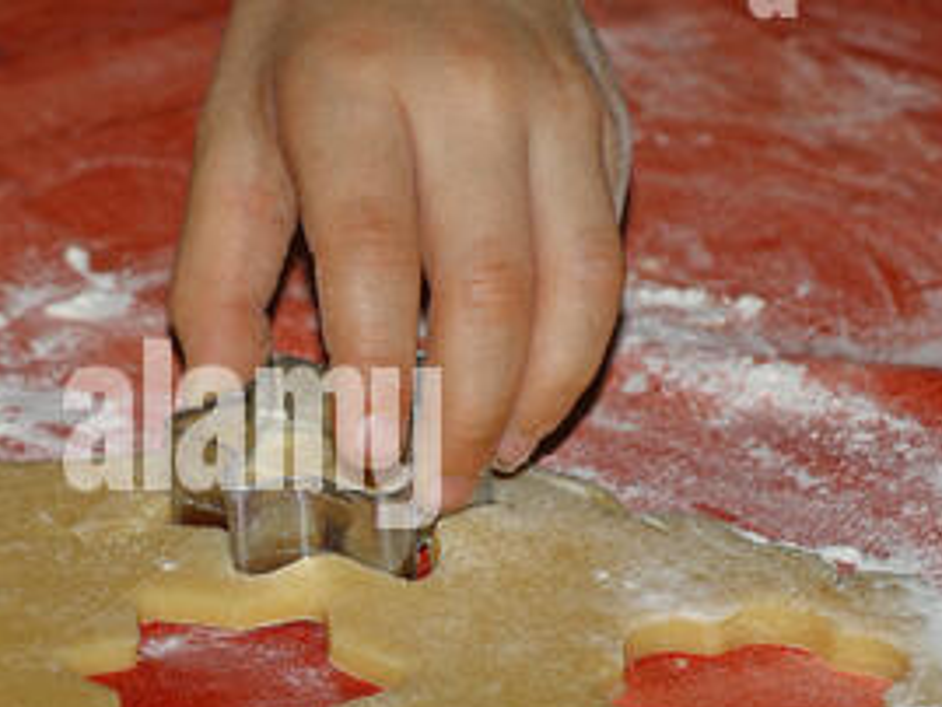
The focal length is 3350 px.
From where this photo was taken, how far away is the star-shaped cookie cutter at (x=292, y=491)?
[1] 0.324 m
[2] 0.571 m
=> [2]
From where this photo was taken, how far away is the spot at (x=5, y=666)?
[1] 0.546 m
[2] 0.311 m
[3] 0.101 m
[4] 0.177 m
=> [1]
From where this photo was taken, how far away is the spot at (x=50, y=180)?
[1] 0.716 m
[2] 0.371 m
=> [1]
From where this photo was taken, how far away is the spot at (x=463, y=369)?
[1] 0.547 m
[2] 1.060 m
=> [1]
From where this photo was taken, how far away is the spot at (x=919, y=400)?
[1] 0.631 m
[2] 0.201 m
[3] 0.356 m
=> [1]
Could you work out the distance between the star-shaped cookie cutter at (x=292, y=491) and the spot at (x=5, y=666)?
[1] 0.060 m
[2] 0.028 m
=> [1]
